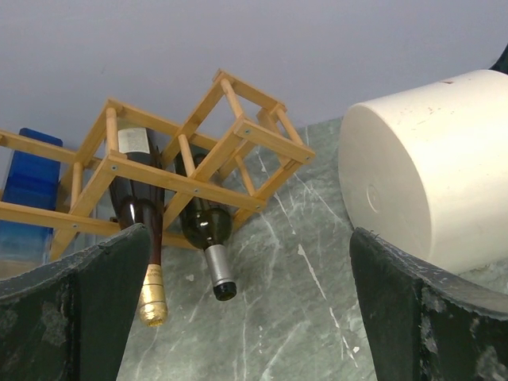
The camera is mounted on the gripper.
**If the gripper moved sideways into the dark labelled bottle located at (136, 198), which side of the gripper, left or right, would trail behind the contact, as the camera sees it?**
Right

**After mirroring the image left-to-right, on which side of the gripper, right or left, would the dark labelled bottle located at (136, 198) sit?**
Right

